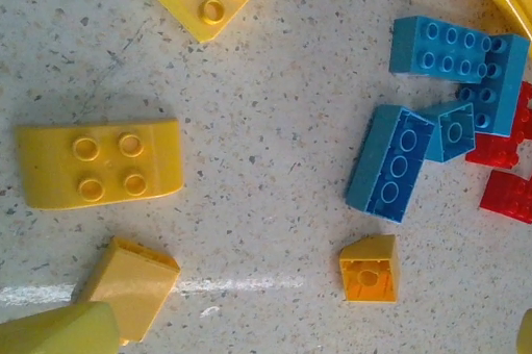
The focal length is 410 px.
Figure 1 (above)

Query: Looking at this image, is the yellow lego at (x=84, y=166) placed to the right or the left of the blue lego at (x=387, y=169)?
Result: Left
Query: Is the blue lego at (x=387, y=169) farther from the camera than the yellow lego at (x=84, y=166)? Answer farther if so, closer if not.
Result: Farther
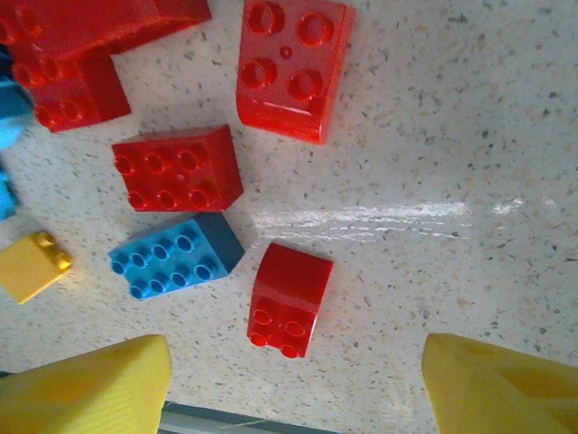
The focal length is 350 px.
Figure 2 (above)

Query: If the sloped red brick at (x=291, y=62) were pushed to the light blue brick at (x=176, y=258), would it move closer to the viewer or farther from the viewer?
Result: Farther
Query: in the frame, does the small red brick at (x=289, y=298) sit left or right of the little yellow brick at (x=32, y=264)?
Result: Right
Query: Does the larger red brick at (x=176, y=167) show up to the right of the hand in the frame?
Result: Nope
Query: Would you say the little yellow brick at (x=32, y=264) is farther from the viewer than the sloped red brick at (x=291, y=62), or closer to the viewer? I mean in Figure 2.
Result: Farther
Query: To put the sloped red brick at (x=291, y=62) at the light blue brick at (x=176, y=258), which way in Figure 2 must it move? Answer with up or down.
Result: Down
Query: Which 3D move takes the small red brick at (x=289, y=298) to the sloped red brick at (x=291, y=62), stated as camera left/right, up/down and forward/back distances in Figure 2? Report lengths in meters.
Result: 0.001 m right, 0.084 m up and 0.048 m back
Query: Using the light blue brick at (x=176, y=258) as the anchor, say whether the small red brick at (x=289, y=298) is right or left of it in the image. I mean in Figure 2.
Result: Right
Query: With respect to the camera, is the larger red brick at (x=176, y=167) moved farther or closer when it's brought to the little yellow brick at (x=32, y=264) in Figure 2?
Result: Farther
